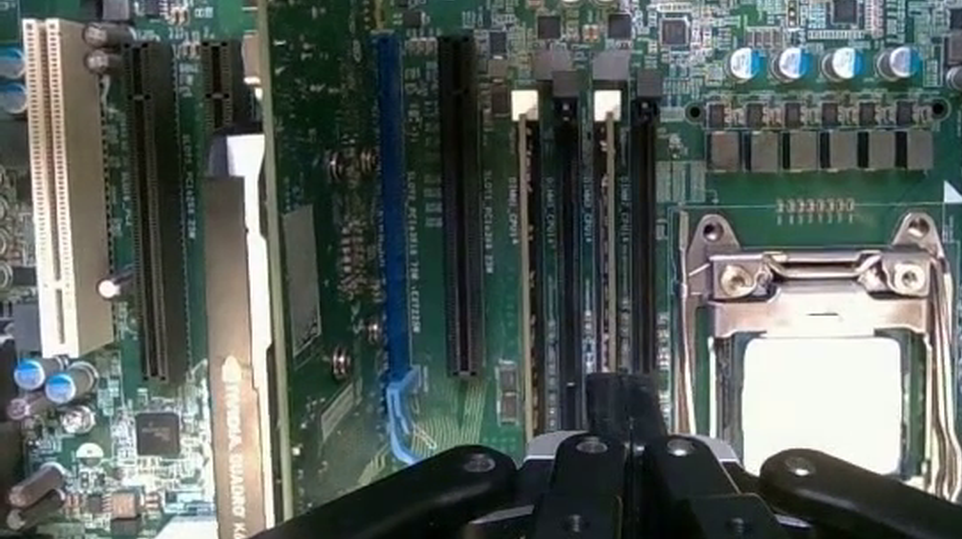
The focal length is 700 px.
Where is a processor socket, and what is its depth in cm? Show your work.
Position in the image: (822, 360)
Edges: (678, 356), (954, 356)
Apparent size = 954 - 678 = 276 px
Real size ≈ 7.5 cm
Distance = focal length × real size / apparent size = 700 × 7.5 / 276 = 19.0 cm
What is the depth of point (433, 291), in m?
0.191
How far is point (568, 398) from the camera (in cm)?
19.0
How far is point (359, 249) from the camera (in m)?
0.161
